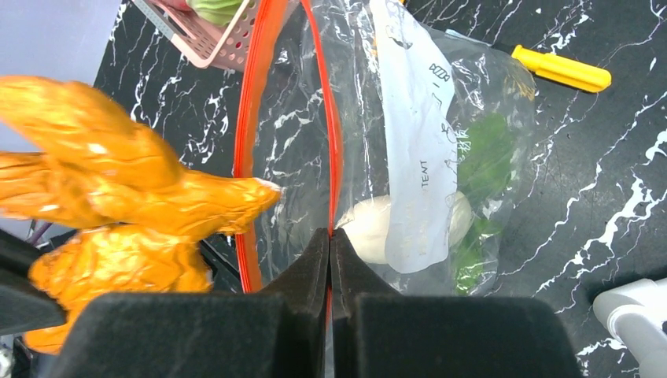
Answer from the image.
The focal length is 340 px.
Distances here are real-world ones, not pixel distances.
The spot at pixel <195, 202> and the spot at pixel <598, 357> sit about 38.0 cm from each other.
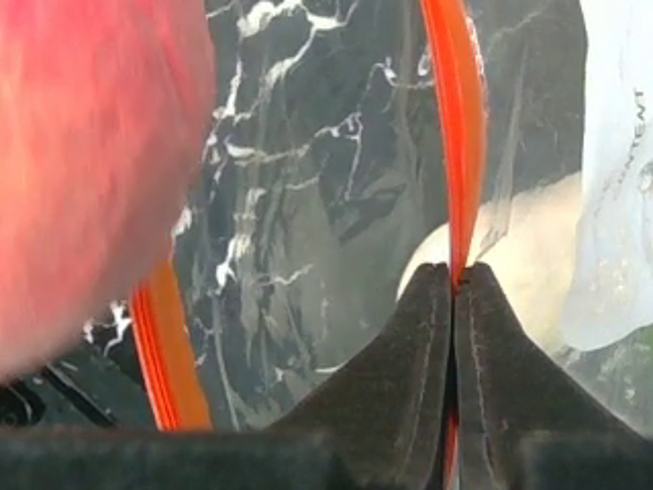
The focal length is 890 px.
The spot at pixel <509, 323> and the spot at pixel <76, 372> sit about 40.8 cm from each other.
